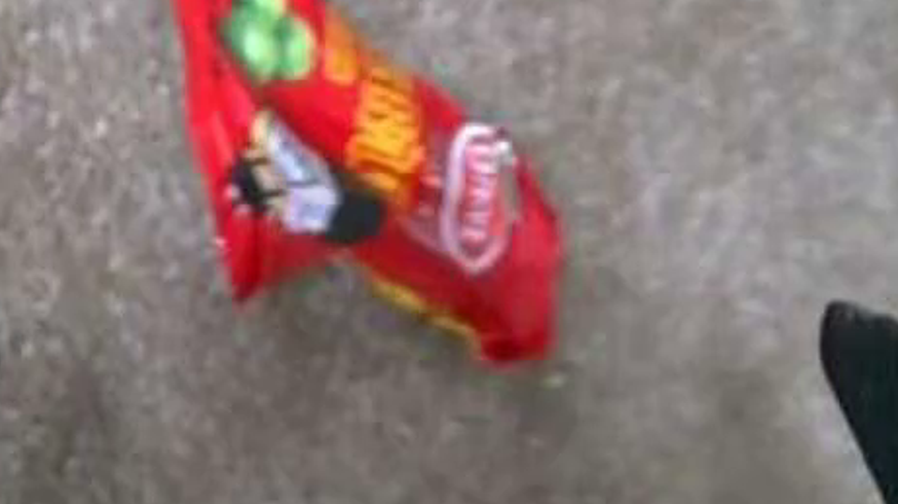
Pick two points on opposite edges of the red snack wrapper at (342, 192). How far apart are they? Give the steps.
Physical size: about 6.7 cm
Edges: (187, 71), (544, 350)
Size in the image = sqrt((544 - 187)^2 + (350 - 71)^2) = 453 px
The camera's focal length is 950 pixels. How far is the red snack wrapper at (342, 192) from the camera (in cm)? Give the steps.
Distance from the camera = focal length * physical size / size in the image = 950 * 6.7 / 453 = 14.1 cm
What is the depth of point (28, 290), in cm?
14.8
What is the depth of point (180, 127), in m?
0.153
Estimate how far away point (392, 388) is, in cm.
16.0
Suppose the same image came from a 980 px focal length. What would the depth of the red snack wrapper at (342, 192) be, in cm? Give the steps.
Distance from the camera = focal length * physical size / size in the image = 980 * 6.7 / 453 = 14.5 cm
